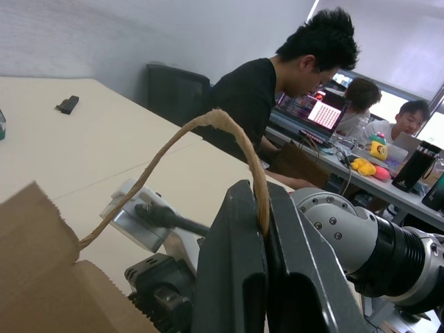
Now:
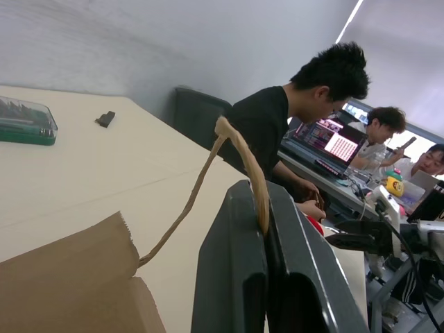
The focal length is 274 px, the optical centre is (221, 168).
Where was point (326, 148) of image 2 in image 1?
[309, 117]
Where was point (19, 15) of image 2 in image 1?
out of view
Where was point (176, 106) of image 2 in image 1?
[149, 84]
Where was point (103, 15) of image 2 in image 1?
out of view
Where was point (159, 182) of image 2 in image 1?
[132, 170]
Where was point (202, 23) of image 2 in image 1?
out of view
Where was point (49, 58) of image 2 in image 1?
out of view
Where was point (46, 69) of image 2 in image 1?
out of view
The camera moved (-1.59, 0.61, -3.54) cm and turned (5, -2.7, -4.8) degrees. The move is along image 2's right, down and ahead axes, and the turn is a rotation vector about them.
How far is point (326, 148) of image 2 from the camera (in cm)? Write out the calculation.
Match in image 1: (309, 117)
Lens distortion: small
With the camera's turn undone = (309, 117) rotated by (-5, 2.7, 4.8) degrees = (325, 149)
Parallax in x = 325 - 326 = -1 px, too small to triangulate
Estimated depth ≈ 126.3 cm
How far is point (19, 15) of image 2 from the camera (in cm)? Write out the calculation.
Match in image 1: out of view, so can't triangulate
Estimated depth ≈ 53.7 cm
